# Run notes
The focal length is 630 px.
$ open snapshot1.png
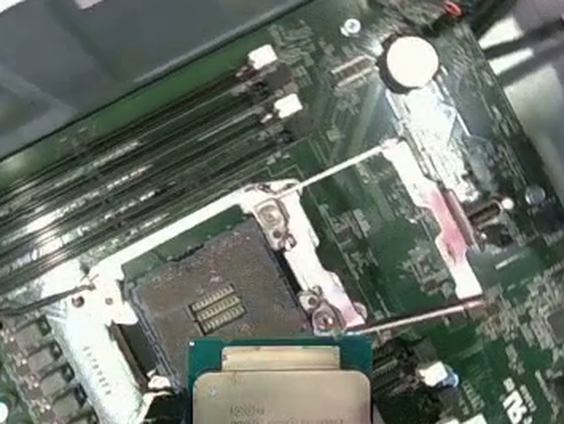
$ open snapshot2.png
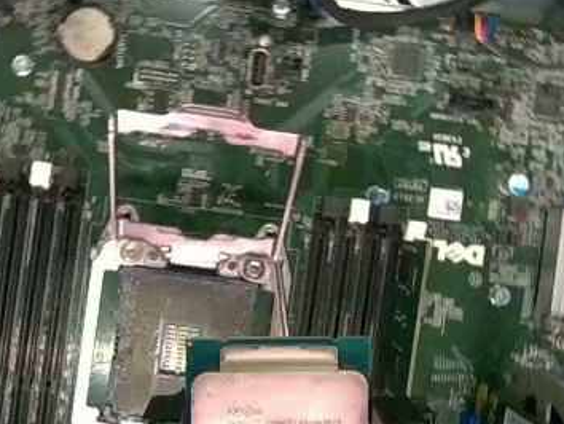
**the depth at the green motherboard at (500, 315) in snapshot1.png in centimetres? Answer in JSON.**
{"answer_cm": 26.4}

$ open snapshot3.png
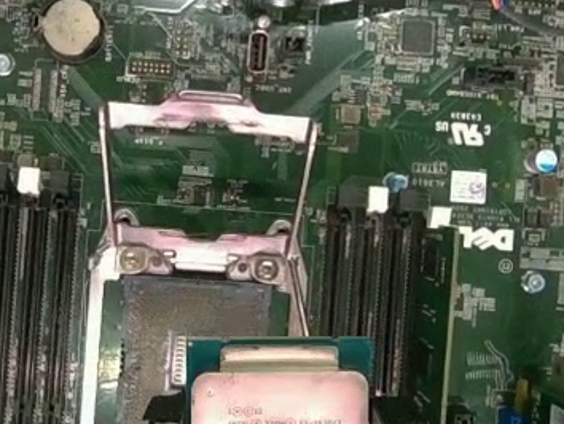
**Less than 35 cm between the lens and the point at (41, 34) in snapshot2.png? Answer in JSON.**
{"answer": true}

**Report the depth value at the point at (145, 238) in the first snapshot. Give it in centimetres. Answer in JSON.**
{"answer_cm": 24.7}

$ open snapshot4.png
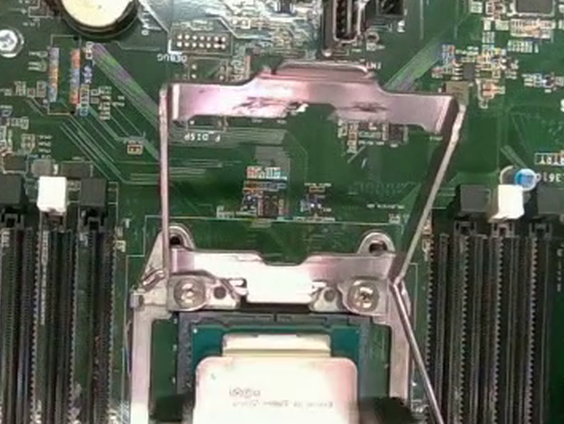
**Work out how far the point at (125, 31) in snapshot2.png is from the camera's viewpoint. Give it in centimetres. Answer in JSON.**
{"answer_cm": 23.6}

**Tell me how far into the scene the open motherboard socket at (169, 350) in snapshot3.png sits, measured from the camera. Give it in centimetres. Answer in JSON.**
{"answer_cm": 22.0}

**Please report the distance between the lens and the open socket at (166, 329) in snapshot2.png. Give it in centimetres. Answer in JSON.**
{"answer_cm": 23.9}

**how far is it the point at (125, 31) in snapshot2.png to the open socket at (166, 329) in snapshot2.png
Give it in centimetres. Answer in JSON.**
{"answer_cm": 11.5}

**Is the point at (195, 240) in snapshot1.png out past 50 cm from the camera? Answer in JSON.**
{"answer": false}

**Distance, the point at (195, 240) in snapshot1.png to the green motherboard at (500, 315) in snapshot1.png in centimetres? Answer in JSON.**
{"answer_cm": 12.8}

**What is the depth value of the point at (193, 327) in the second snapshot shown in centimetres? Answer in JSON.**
{"answer_cm": 24.0}

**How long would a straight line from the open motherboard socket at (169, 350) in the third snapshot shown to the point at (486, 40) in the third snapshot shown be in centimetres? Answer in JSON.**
{"answer_cm": 15.9}

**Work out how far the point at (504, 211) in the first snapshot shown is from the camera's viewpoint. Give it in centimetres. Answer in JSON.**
{"answer_cm": 26.2}

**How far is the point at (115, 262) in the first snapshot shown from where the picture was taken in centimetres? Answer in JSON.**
{"answer_cm": 24.7}

